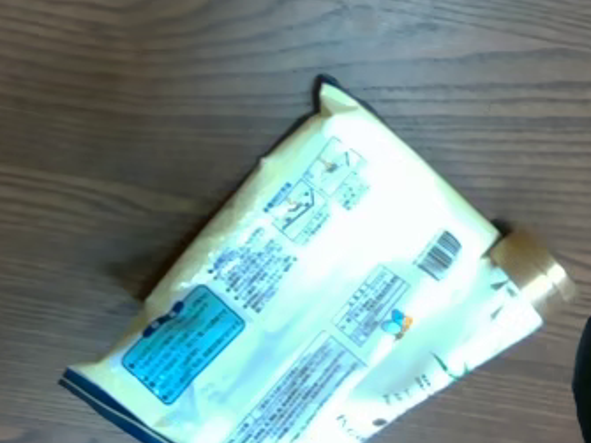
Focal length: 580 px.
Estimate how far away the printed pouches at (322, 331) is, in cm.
31.5
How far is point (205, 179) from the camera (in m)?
0.334
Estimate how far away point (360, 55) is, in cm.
32.8
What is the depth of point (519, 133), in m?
0.338
